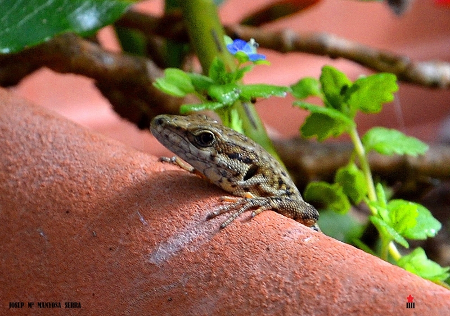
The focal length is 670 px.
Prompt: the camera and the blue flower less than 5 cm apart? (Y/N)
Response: N

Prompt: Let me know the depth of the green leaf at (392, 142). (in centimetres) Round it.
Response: The camera is separated from the green leaf at (392, 142) by 11 cm.

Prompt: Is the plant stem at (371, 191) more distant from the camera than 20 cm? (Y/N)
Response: N

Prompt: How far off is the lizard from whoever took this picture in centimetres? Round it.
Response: The lizard appears at a camera distance of 10 cm.

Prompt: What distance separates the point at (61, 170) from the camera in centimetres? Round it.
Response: Along the camera's viewing axis, the point at (61, 170) is 10 cm out.

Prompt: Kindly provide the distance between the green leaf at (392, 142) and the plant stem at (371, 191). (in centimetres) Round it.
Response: From the green leaf at (392, 142) to the plant stem at (371, 191) it is 1 cm.

